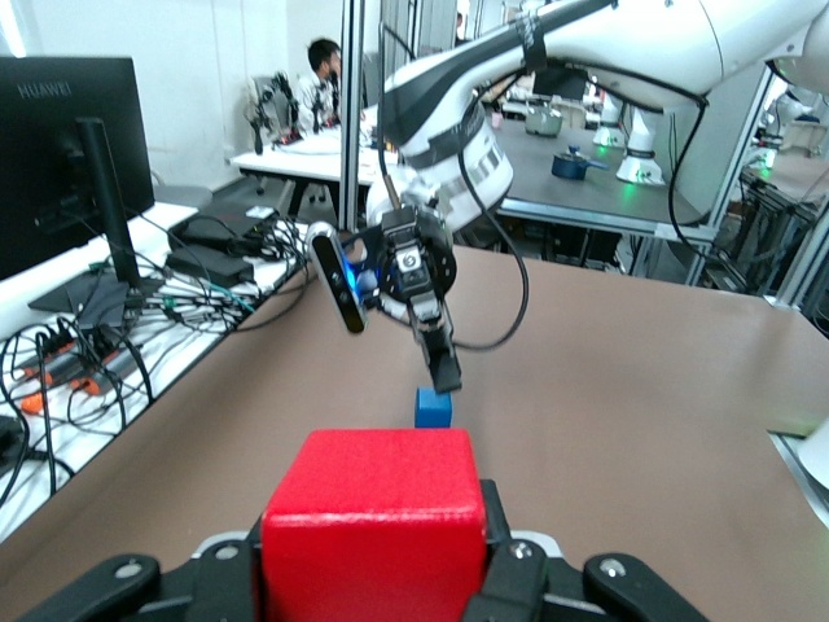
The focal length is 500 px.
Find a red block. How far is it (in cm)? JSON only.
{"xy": [376, 517], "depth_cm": 10.9}
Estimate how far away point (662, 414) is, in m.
0.83
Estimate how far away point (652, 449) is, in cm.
75.4
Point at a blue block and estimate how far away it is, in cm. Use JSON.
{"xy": [433, 408], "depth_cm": 71.2}
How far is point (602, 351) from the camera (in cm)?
99.6
